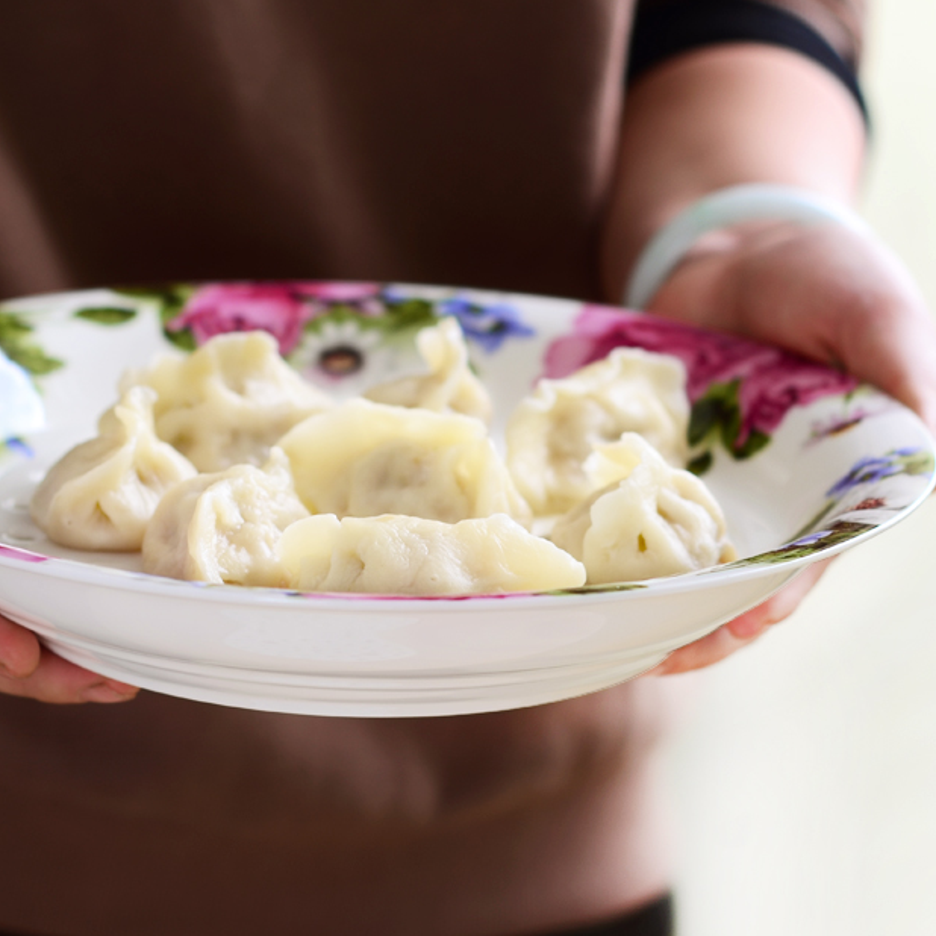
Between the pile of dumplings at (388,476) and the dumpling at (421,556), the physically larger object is the pile of dumplings.
